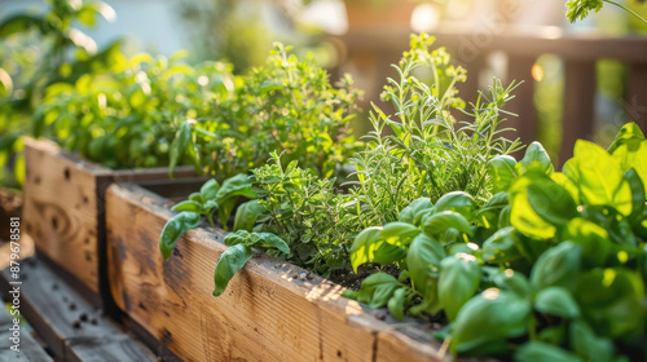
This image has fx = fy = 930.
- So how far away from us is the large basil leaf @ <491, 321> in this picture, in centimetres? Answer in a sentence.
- The estimated depth of the large basil leaf @ <491, 321> from the camera is 75.1 centimetres.
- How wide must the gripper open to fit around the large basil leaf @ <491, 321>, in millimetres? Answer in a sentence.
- The width of the large basil leaf @ <491, 321> is 50 millimetres.
